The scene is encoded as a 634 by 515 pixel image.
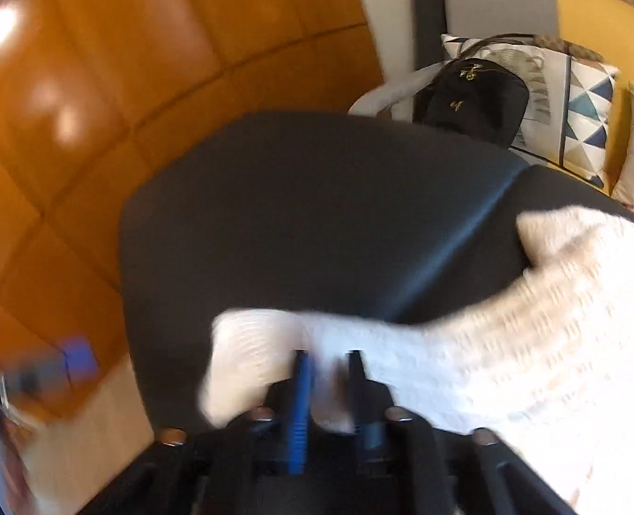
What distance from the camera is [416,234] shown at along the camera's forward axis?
0.257 metres

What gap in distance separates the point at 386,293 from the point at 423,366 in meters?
0.093

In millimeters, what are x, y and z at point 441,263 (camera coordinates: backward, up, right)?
(-228, -3, 106)

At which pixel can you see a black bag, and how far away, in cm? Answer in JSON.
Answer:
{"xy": [477, 95], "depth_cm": 53.4}

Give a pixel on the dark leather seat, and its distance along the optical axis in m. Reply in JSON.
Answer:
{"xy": [323, 216], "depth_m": 0.316}

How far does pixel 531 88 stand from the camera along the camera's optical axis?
1.467 ft

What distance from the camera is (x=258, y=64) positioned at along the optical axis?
0.796 meters

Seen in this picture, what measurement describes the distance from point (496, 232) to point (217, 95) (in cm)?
87.3

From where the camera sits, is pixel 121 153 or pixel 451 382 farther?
pixel 121 153

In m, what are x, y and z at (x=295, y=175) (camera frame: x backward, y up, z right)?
(-0.400, 0.119, -0.031)

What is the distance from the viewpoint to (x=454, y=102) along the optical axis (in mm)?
597

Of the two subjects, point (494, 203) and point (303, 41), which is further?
point (303, 41)

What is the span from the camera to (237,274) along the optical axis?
300 mm

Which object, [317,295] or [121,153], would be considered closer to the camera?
[317,295]

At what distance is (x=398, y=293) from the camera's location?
0.729ft

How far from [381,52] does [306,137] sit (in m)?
1.041

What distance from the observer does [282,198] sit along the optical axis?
14.48 inches

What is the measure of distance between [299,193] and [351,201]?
78mm

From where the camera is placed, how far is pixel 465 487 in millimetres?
49

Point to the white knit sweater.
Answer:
(565, 352)
